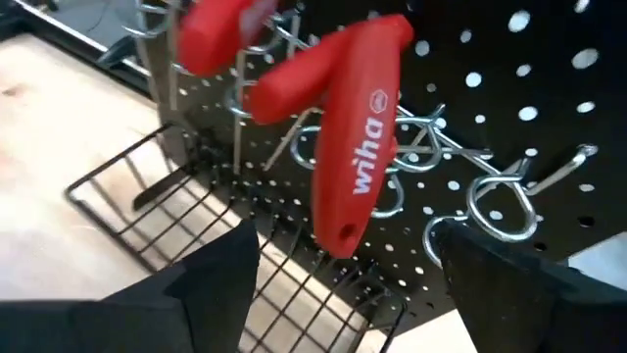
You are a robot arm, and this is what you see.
Query: Work out how far the gripper fingertips are from the red handle @ (356, 145). No need to be exact.
Result: 30mm.
